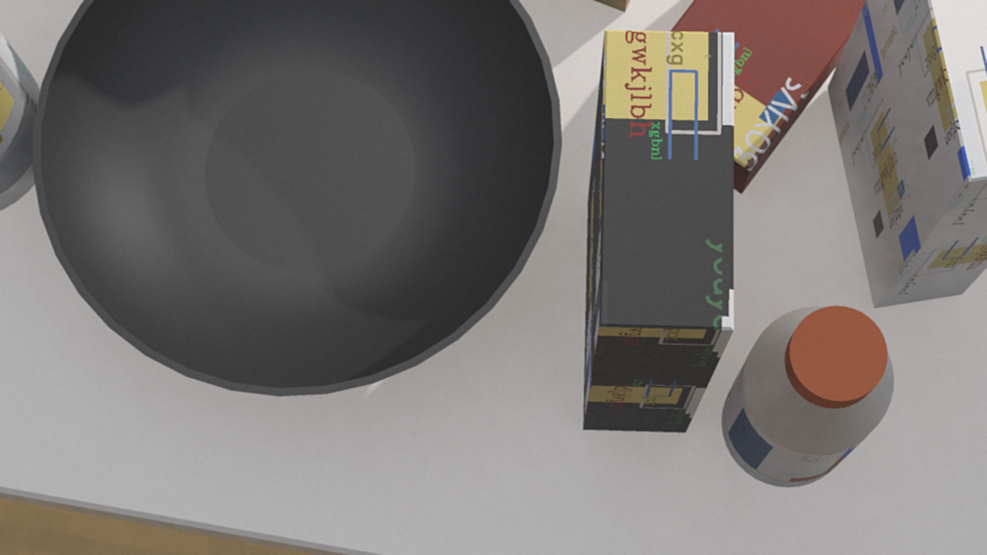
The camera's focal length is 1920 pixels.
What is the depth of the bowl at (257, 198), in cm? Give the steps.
Physical span ~ 18.5 cm
Edge pixels: (37, 198), (553, 198)
Span in pixels = 553 - 37 = 516 px
Depth = focal length * physical span / span in pixels = 1920 * 18.5 / 516 = 68.8 cm
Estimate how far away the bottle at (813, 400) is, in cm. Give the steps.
Physical span ~ 4.6 cm
Edge pixels: (755, 342), (858, 445)
Span in pixels = sqrt((858 - 755)**2 + (445 - 342)**2) = 146 px
Depth = focal length * physical span / span in pixels = 1920 * 4.6 / 146 = 60.5 cm
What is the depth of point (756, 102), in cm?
71.0
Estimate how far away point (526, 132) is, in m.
0.710
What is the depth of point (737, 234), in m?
0.730
